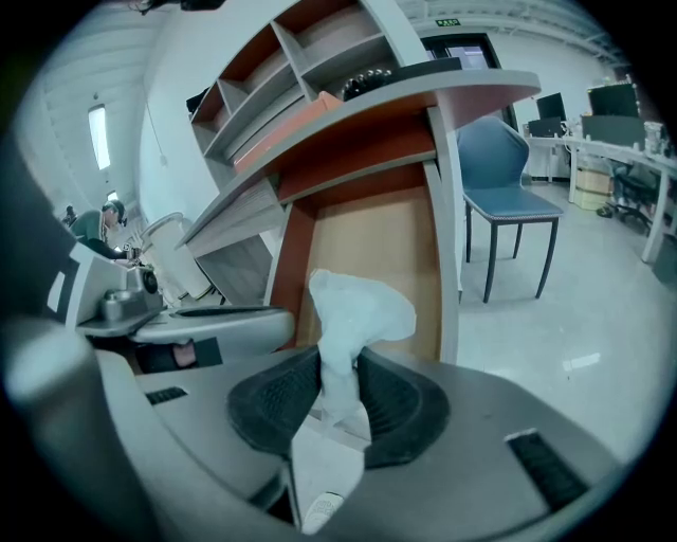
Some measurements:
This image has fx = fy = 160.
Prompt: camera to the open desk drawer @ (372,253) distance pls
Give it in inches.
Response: It's about 7.8 in away.

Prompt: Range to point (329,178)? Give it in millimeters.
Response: 174 mm, roughly.

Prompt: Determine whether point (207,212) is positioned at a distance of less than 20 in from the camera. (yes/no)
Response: Yes.

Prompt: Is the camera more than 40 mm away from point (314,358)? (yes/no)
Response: Yes.

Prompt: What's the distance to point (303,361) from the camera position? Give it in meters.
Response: Around 0.078 m.

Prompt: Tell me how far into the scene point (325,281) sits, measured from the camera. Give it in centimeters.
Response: The camera is 12.6 cm from point (325,281).

